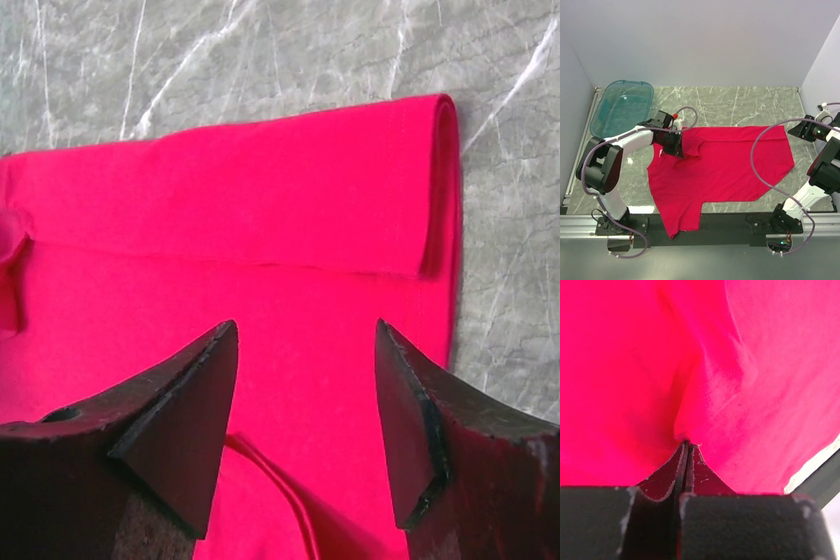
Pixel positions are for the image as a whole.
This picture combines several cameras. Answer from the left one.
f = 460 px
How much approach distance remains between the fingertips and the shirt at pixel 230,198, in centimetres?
About 13.1 cm
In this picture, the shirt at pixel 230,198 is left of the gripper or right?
Left
